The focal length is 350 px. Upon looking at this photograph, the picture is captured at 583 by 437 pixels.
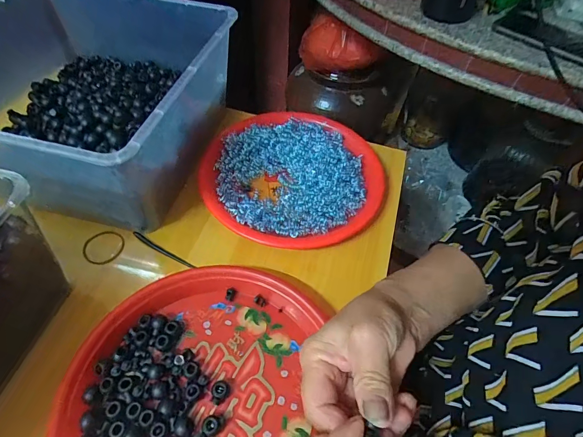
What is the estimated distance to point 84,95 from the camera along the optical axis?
43.2cm

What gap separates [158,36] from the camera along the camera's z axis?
50.9 cm

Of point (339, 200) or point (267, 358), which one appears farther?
point (339, 200)

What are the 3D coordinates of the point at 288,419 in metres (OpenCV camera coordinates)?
(-0.003, 0.172, 0.304)

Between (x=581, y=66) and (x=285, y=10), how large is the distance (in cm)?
72.6

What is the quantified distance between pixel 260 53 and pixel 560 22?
831 mm

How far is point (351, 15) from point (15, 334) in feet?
2.33

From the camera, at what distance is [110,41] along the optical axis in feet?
1.77

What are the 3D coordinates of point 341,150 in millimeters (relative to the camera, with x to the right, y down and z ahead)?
(66, -90, 470)

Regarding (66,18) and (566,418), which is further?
(66,18)

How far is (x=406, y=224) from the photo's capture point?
988 millimetres

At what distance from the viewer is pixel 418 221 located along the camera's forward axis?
988 mm

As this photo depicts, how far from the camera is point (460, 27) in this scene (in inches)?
23.29

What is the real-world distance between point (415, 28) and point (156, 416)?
0.66m

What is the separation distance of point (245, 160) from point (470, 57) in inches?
16.14

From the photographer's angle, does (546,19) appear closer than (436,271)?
No

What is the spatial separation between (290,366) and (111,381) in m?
0.16

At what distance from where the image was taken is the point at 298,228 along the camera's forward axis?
0.41 metres

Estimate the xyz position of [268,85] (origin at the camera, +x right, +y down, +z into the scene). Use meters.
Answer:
(-0.083, -0.489, 1.300)

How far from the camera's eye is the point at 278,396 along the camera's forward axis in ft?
1.03

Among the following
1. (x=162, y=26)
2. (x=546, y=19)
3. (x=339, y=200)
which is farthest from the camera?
(x=546, y=19)

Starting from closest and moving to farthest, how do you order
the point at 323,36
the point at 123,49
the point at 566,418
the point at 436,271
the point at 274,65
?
the point at 566,418
the point at 436,271
the point at 123,49
the point at 323,36
the point at 274,65

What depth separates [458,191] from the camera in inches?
45.43
